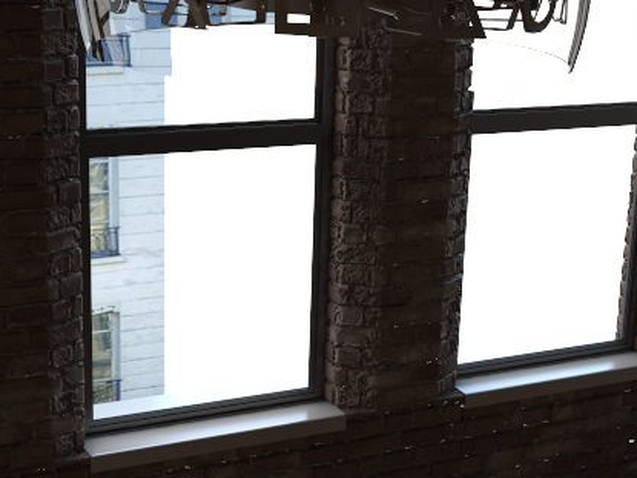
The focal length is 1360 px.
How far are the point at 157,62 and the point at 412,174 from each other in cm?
298

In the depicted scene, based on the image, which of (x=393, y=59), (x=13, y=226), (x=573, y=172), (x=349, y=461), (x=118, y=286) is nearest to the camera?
(x=393, y=59)

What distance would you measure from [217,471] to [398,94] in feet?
4.77

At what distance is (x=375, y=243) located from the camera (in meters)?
4.84

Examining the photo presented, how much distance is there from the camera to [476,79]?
1.86 metres

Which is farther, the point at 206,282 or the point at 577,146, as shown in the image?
the point at 577,146

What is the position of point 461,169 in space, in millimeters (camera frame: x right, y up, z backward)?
(521, 252, -4946)

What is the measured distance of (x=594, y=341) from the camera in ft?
18.4

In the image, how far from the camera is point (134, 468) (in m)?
4.62

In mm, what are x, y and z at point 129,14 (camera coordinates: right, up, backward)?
(-258, 307, -1887)

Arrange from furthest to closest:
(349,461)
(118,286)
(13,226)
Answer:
(349,461)
(118,286)
(13,226)

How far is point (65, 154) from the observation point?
4.29m

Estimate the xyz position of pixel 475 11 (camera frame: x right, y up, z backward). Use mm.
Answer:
(209, 303, -1814)

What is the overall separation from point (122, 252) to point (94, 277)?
0.40 feet

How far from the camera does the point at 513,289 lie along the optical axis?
5359 mm

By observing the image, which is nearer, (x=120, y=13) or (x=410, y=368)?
(x=120, y=13)

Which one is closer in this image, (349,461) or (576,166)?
(349,461)

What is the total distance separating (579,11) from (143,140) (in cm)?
270

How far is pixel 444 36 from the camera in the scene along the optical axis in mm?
1806

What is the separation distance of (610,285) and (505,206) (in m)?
0.67

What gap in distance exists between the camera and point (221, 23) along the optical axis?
5.92 ft

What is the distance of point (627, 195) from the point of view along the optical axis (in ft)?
18.0

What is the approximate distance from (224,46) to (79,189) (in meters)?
2.63
